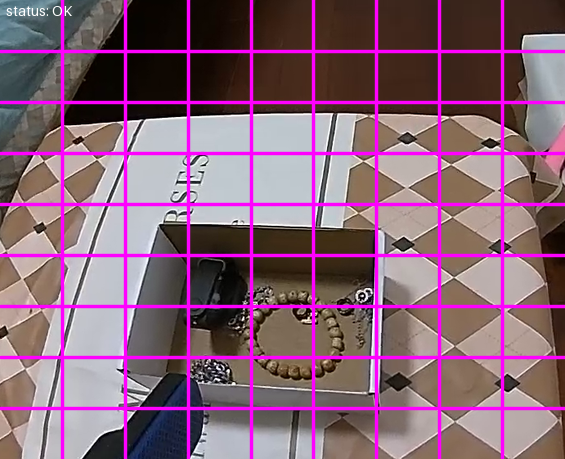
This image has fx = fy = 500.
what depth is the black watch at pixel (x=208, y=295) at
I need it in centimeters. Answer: I'd say 37.0 cm.
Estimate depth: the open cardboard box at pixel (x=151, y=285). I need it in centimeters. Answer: Estimated at 38.0 cm.
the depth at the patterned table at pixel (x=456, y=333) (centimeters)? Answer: About 37.2 cm.
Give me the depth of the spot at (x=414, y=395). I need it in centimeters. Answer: It's 35.4 cm away.
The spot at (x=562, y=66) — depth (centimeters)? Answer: 82.9 cm from the camera.
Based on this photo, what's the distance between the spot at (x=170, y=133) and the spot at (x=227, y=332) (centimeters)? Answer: Close to 24.7 cm.
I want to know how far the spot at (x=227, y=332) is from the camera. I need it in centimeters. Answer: It's roughly 40.8 cm from the lens.
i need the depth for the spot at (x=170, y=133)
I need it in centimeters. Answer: Close to 54.8 cm.
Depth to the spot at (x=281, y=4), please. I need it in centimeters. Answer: Close to 143.7 cm.
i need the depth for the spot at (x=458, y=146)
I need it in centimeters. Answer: About 46.9 cm from the camera.
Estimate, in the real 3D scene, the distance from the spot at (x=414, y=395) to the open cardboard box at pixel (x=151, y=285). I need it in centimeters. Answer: Close to 21.5 cm.
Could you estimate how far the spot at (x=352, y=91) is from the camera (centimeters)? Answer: I'd estimate 118.0 cm.
